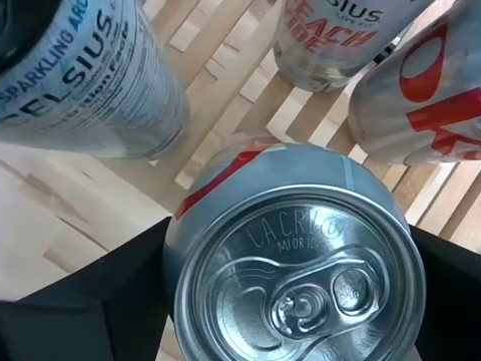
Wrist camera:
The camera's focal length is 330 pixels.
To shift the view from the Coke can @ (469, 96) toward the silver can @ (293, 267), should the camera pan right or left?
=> Left.
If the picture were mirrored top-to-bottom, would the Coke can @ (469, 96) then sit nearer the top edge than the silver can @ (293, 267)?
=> No.
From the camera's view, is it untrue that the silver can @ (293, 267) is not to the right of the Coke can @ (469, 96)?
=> No.
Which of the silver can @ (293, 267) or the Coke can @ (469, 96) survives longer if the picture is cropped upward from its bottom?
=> The Coke can.
